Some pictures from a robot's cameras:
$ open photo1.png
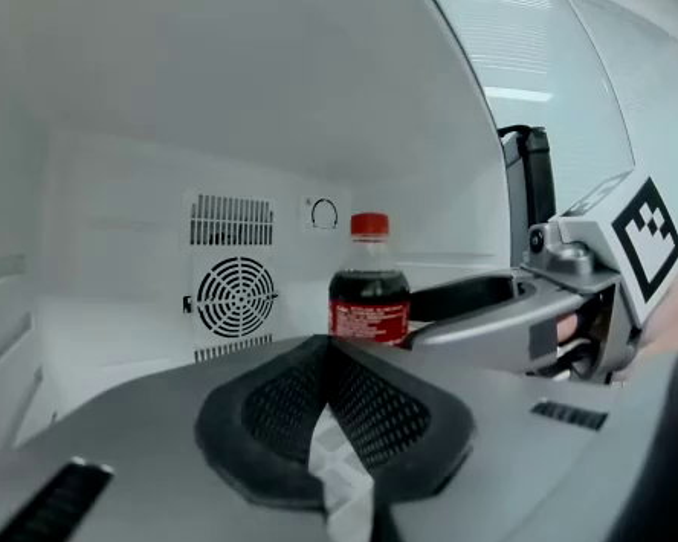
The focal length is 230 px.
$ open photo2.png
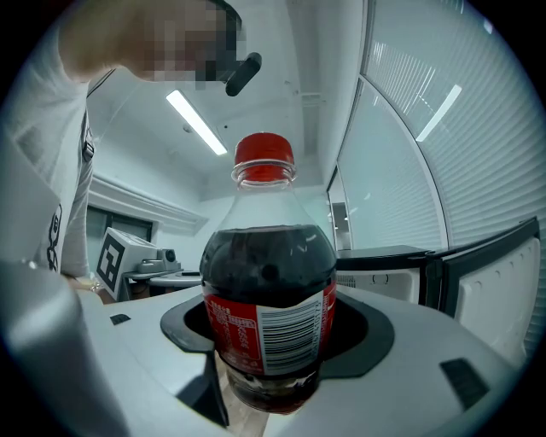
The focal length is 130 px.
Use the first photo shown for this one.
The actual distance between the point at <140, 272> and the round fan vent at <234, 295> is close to 9.3 cm.
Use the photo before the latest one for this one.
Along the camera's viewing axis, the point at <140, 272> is 16.6 cm out.
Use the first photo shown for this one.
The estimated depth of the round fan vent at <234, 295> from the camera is 22.8 cm.
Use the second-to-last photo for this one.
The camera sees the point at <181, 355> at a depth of 19.8 cm.
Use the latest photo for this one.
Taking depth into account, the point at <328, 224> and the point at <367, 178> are 140.3 cm apart.
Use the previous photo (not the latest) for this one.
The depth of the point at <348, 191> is 32.8 cm.
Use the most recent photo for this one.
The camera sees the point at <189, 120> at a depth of 113.4 cm.
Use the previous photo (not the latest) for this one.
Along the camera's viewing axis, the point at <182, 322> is 19.6 cm out.
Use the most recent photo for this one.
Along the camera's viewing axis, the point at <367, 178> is 85.5 cm out.
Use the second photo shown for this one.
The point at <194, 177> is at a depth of 273.2 cm.
